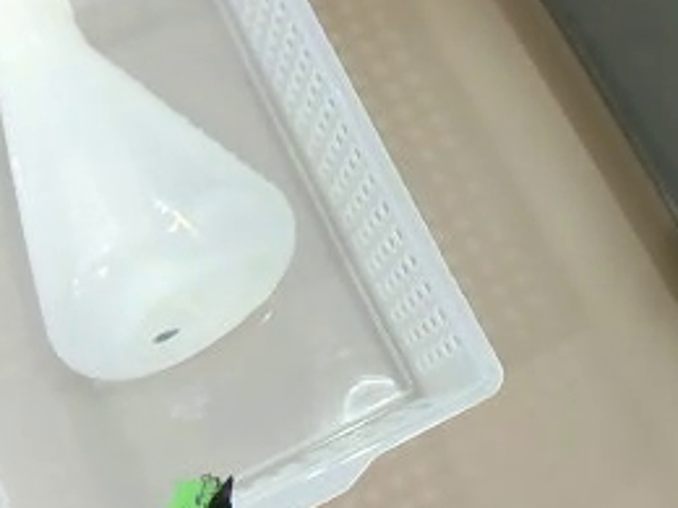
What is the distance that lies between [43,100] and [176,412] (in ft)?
0.464

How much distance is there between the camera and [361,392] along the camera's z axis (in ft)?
1.344

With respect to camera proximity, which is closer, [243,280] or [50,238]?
[50,238]

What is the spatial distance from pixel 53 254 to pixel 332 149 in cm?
12.9

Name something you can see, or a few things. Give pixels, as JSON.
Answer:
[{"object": "white mesh basket", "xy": [395, 267]}]

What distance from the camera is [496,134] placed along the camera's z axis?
1.465 ft

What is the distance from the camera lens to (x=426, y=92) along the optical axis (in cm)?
44.7

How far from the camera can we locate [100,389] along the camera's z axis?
15.58 inches

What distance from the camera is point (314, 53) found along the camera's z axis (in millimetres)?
371

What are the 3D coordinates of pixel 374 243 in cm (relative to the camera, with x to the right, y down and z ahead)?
(1.4, -0.4, 39.4)

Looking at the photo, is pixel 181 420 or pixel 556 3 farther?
pixel 556 3

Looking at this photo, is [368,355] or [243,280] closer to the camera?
[243,280]

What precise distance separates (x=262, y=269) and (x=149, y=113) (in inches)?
2.94

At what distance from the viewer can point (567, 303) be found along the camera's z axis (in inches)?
16.94

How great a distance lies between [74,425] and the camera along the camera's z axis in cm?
39.0

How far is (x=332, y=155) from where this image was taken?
1.311 ft

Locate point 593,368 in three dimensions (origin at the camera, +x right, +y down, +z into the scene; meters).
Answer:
(0.117, 0.054, 0.425)

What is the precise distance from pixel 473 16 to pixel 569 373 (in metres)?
0.183
